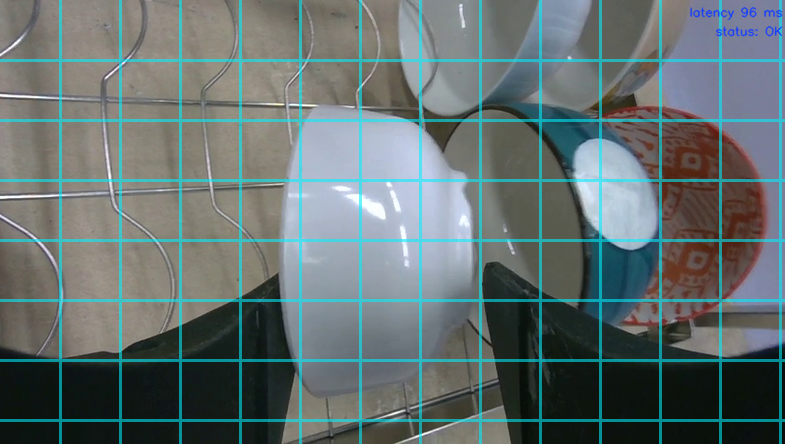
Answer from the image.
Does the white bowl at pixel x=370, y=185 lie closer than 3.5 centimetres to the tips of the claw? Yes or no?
No.
